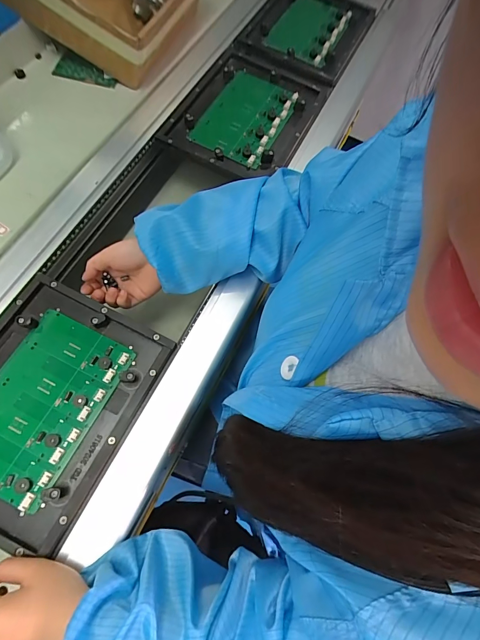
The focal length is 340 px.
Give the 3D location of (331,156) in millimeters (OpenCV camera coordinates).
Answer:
(98, -177, 371)

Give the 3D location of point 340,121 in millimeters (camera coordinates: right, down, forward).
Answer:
(167, -328, 569)

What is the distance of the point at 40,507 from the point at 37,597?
0.078m

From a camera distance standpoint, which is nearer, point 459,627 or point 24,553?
point 459,627

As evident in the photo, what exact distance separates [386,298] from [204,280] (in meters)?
0.244

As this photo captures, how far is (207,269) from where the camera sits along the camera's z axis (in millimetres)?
404

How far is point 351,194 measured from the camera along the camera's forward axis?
1.039ft

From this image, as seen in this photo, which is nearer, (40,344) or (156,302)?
(40,344)

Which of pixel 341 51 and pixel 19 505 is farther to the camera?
pixel 341 51

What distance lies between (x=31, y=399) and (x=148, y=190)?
40.9cm

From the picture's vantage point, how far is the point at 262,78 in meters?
0.649

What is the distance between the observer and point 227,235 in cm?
39.4

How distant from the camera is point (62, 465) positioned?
35.2 cm

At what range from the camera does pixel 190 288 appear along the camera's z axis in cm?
41.7

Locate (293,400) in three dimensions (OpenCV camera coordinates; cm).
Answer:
(3.9, 5.8, 24.6)

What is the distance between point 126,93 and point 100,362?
17.56 inches

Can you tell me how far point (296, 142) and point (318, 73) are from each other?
18.8 cm

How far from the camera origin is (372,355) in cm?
22.8

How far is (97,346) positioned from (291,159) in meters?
0.392

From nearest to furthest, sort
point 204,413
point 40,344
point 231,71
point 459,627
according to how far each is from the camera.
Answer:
point 459,627 → point 40,344 → point 204,413 → point 231,71

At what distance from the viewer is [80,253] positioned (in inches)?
19.08

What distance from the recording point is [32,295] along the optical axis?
16.08 inches

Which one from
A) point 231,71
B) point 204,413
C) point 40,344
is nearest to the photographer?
point 40,344
